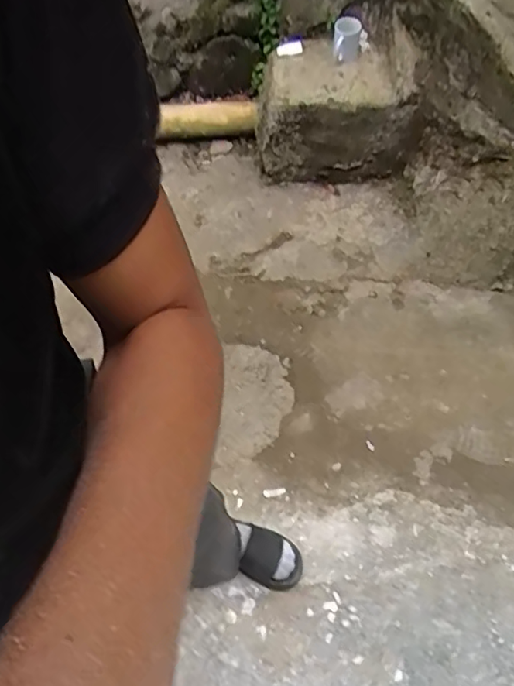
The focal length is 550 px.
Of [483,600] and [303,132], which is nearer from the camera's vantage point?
[483,600]

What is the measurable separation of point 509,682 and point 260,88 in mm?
1780

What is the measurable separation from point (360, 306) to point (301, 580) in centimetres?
80.2

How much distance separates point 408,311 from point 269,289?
1.408 feet

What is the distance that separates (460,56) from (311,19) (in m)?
0.48

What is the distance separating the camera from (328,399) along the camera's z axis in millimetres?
1528

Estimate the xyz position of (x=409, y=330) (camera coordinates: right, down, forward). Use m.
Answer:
(0.453, -0.038, 1.635)

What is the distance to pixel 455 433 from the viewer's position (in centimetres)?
149.1

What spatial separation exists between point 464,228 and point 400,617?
3.715ft

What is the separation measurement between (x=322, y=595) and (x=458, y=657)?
31.7cm

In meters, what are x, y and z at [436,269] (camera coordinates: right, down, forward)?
(0.538, -0.220, 1.649)

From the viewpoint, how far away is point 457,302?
166.4 cm

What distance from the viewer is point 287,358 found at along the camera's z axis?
1.59 metres

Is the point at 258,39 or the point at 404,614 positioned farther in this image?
the point at 258,39

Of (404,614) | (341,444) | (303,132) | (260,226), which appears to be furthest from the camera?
(260,226)

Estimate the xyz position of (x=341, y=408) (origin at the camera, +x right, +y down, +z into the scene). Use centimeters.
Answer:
(23.7, 18.3, 153.7)

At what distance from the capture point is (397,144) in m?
1.69

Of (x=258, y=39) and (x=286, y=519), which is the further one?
(x=258, y=39)

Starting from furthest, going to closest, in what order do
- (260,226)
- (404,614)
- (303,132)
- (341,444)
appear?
(260,226), (303,132), (341,444), (404,614)

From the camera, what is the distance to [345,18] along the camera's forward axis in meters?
1.65

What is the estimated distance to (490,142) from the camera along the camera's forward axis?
1579mm

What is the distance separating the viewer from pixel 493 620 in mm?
1243

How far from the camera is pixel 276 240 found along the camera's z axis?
5.924ft
